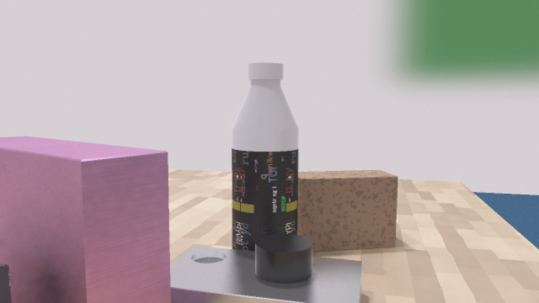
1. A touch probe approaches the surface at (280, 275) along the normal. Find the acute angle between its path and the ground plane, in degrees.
0°
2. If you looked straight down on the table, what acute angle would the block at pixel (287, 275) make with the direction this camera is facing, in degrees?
76°
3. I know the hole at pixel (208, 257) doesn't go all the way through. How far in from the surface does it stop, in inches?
0.2 in
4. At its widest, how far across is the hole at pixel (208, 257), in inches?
1.1 in
